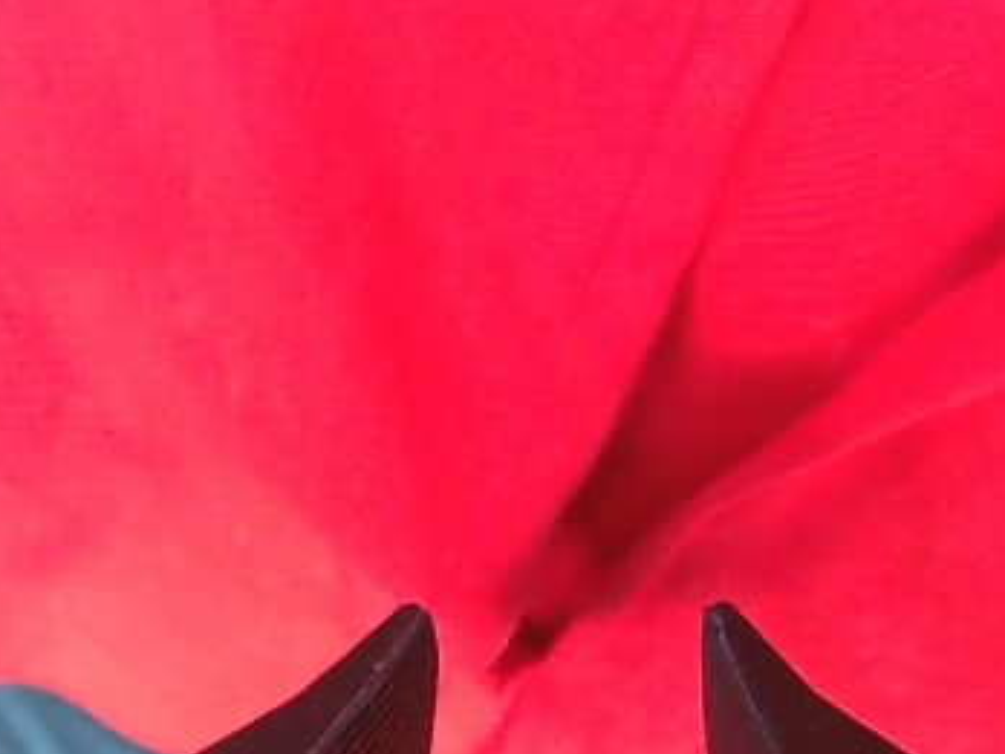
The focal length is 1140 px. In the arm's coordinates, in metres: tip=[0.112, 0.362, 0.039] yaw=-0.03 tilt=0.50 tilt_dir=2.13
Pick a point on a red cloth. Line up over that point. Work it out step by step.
Red cloth: at (925, 223)
Where the gripper would land: (602, 566)
Offset right in the image ≈ 0.040 m
Offset up in the image ≈ 0.052 m
Image right, in the arm's axes = (cos(yaw), sin(yaw)) = (cos(-0.03), sin(-0.03)) = (1.000, -0.030)
Image up, in the arm's axes = (-sin(yaw), cos(yaw)) = (0.030, 1.000)
Move = offset right × image right + offset up × image up = 0.040 × (1.000, -0.030) + 0.052 × (0.030, 1.000) = (0.042, 0.051) m
Target = tip + move = (0.112, 0.362) + (0.042, 0.051) = (0.154, 0.413) m
Length of the move = √(0.042² + 0.051²) = 0.066 m
Lined up already (within 0.02 m)? 0.066 ≥ 0.02, so no
